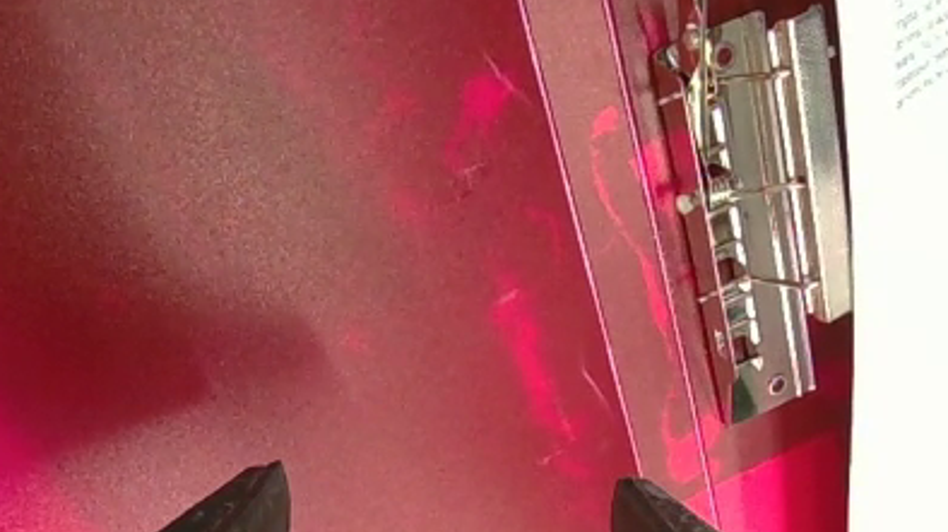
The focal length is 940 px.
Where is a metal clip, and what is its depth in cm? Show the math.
Location: (766, 210)
Edges: (694, 148), (837, 125)
Apparent size = √((837 - 694)² + (148 - 125)²) = 145 px
True size ≈ 2.9 cm
Distance = focal length × true size / apparent size = 940 × 2.9 / 145 = 18.8 cm
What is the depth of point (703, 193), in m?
0.21
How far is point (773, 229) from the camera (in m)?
0.21
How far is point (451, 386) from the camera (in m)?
0.21
